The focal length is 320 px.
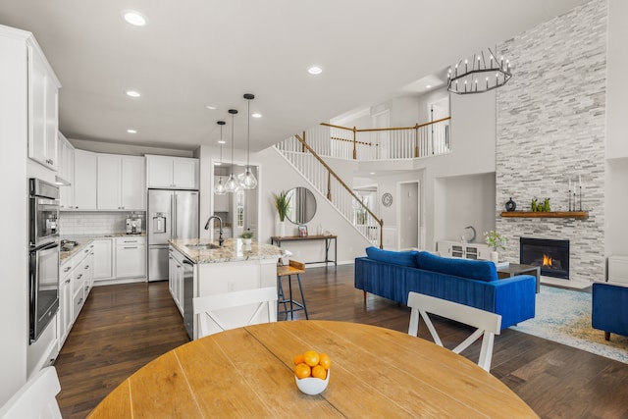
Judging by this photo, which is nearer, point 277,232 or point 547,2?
point 547,2

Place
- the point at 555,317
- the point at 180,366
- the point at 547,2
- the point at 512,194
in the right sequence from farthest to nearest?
the point at 512,194, the point at 555,317, the point at 547,2, the point at 180,366

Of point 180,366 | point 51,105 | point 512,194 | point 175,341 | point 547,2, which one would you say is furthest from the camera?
point 512,194

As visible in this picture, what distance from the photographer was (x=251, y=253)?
3.43 meters

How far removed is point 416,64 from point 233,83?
1818 mm

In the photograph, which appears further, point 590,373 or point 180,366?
point 590,373

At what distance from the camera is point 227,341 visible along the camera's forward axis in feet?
4.91

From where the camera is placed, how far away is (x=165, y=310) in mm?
4340

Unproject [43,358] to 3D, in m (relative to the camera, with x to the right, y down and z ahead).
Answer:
(-2.00, 1.10, 2.40)

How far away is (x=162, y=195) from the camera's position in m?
6.20

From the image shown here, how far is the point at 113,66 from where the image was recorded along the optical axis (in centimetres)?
295

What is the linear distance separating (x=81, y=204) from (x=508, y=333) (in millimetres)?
6809

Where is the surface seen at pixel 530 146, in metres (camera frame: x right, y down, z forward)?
(4.47, -1.30, 6.69)

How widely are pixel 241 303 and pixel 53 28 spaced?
2.41 metres

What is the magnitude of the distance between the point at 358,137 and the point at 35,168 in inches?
348

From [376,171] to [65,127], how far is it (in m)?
7.10

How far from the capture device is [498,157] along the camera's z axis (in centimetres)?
724

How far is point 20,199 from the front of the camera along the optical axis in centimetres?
195

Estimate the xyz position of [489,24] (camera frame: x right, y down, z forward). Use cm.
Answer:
(121, -128, 224)

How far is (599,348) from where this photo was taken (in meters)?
3.15

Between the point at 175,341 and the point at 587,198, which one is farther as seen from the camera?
the point at 587,198

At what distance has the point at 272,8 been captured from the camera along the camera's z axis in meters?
2.09

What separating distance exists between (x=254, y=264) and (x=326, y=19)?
7.58 ft
